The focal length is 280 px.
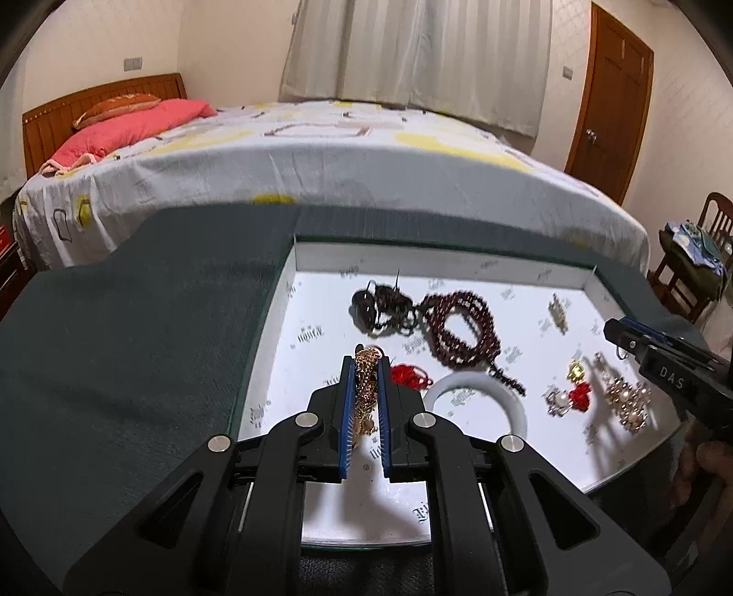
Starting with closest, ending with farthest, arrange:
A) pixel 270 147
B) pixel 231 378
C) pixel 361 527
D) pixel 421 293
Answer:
pixel 361 527
pixel 231 378
pixel 421 293
pixel 270 147

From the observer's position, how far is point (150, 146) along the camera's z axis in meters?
0.517

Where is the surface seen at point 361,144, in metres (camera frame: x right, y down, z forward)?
(-0.008, -0.235, 0.393)

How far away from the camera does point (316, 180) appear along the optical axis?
40.6cm

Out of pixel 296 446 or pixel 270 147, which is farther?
pixel 270 147

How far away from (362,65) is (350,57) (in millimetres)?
90

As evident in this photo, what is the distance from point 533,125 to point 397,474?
2087 millimetres

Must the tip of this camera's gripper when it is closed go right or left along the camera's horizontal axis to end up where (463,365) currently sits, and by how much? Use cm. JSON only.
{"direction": "right", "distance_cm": 6.4}

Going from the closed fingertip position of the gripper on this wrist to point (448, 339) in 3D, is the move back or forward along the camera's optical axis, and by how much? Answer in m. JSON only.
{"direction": "forward", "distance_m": 0.055}

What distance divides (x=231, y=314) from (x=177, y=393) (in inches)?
2.97

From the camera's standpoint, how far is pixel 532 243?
14.59 inches

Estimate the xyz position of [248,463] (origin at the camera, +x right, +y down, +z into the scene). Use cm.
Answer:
(-3.1, 4.4, 6.0)

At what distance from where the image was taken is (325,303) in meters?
0.214

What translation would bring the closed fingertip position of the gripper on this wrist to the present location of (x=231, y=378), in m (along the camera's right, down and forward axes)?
(-0.085, 0.017, 0.026)

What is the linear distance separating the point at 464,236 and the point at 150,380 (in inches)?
14.76

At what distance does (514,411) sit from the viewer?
0.146 metres

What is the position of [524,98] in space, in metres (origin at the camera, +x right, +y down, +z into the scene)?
(1.005, -1.262, 1.265)

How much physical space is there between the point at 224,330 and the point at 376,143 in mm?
363

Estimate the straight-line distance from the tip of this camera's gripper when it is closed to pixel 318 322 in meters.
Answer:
0.079

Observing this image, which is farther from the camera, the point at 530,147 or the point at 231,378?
the point at 530,147

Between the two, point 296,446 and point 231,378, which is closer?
point 296,446

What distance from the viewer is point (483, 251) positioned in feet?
0.783

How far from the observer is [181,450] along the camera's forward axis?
0.115 meters

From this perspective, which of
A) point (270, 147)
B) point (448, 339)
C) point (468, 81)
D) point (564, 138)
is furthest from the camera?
point (564, 138)

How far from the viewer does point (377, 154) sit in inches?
15.39

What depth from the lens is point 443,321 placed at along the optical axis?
0.197m

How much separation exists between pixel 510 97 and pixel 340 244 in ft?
6.025
